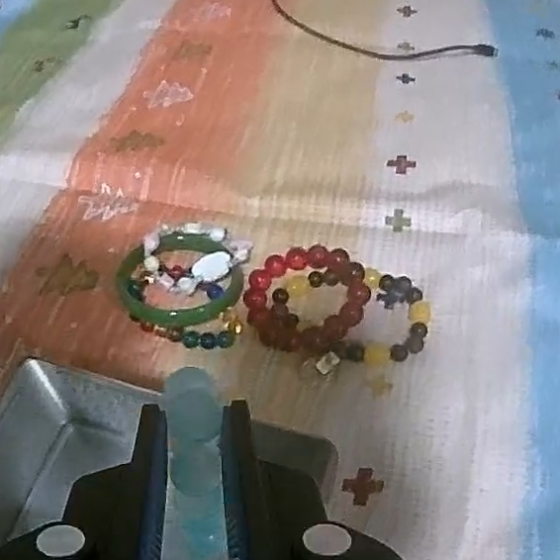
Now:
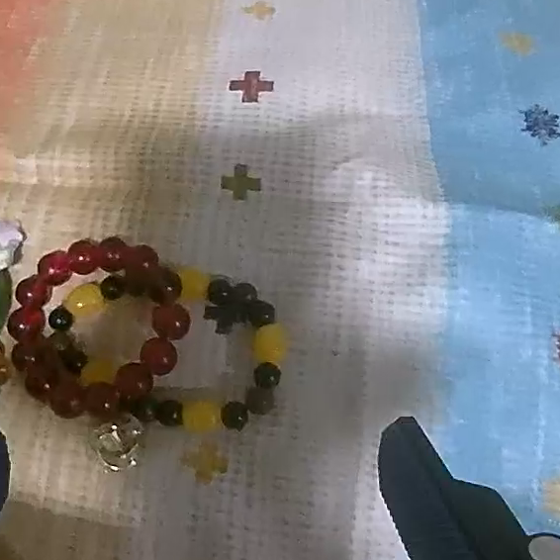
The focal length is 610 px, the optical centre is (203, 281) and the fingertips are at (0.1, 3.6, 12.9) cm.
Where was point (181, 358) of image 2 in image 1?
[365, 317]
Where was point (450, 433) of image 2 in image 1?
[535, 376]
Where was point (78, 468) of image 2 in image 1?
[291, 386]
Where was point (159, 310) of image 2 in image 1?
[350, 290]
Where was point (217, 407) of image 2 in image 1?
[387, 348]
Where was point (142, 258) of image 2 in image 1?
[338, 260]
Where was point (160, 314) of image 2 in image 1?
[351, 292]
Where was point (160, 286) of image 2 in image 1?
[350, 277]
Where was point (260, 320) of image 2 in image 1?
[413, 299]
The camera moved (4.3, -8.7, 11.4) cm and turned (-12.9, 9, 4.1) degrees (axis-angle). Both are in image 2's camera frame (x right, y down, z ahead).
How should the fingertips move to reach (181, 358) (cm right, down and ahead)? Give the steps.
Same point in image 1: (365, 317)
Lens distortion: small
With the camera's turn undone = (365, 317) rotated by (12.9, -9, -4.1) degrees = (264, 171)
Parallax in y = 171 - 358 = -187 px
Pixels from centre = 171 - 281 = -110 px
Depth = (focal length × move down - pixels from centre × move ahead) / parallax = (610 × (-8.7) - (-110) × 11.4) / (-187) = (-5307 - (-1254)) / (-187) = -4053 / (-187) = 21.7 cm
Right of the camera = (x - centre x) × depth / focal length = (181 - 203) × 21.7 / 610 = -0.8 cm
Down from the camera = (y - centre y) × depth / focal length = (358 - 281) × 21.7 / 610 = 2.7 cm
From the fingertips = (right, down, depth) - fingertips = (-0.8, 2.7, 21.7) - (0.1, 3.6, 12.9) = (-0.9, -0.9, 8.8) cm
Between the fingers? no
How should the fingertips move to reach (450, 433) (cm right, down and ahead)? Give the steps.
Same point in image 1: (535, 376)
Lens distortion: noticeable, but triangulation still works here
With the camera's turn undone = (535, 376) rotated by (12.9, -9, -4.1) degrees = (419, 217)
Parallax in y = 217 - 433 = -216 px
Pixels from centre = 217 - 281 = -64 px
Depth = (focal length × move down - pixels from centre × move ahead) / parallax = (610 × (-8.7) - (-64) × 11.4) / (-216) = (-5307 - (-729.6)) / (-216) = -4577.4 / (-216) = 21.2 cm
Right of the camera ≈ 9.4 cm
Down from the camera ≈ 5.8 cm
From the fingertips = (right, down, depth) - fingertips = (9.4, 5.8, 21.2) - (0.1, 3.6, 12.9) = (9.3, 2.2, 8.3) cm
Between the fingers? no
